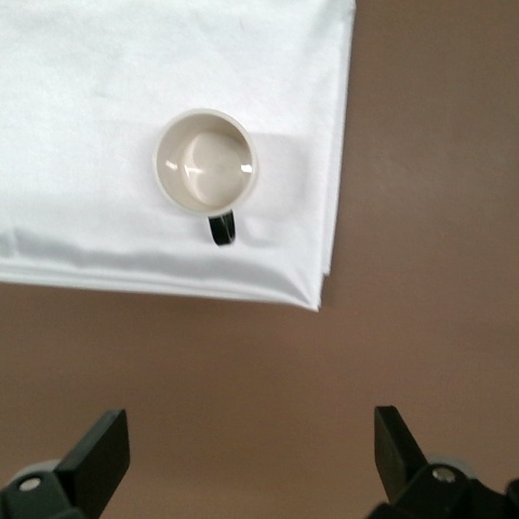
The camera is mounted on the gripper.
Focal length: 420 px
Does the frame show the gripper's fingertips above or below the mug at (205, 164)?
below
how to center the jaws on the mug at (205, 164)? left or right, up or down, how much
left: 68 millimeters, up: 130 millimeters
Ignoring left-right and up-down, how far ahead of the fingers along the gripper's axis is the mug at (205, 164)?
314 millimeters
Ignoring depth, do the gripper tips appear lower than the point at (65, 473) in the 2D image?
no
